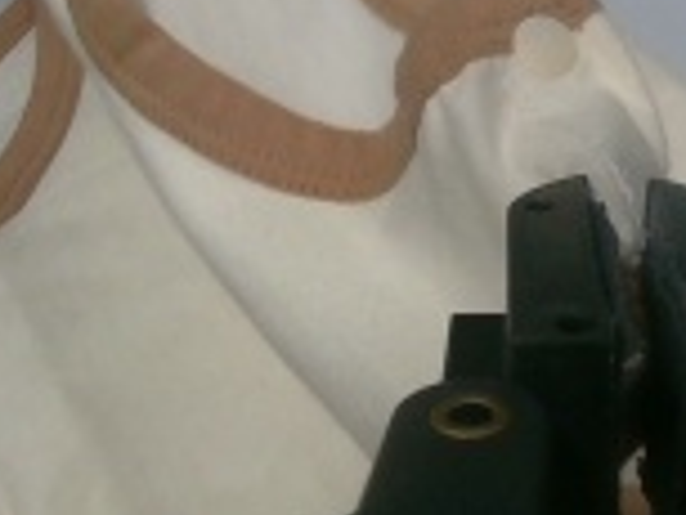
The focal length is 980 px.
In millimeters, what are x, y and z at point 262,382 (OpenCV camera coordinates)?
(-16, 26, 211)

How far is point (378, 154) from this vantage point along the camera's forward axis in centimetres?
14.0

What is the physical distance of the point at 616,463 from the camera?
0.078m

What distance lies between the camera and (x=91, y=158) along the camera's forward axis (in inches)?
10.01

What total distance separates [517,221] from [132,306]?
14.4cm

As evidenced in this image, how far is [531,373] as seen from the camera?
0.257 ft

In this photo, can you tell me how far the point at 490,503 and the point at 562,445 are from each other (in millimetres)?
16

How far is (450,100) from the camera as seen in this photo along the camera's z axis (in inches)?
5.02

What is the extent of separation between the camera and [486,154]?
12.1cm

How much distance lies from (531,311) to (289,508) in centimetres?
12.3

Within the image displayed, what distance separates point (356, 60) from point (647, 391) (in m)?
0.082

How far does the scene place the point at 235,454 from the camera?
20.3cm

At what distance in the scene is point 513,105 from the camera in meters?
0.118

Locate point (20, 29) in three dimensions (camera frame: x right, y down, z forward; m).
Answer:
(-0.088, -0.064, 0.287)

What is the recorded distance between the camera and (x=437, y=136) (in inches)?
5.09

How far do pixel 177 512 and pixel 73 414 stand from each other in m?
0.032

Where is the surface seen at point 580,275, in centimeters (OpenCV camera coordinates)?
(2.2, 0.2, 8.7)
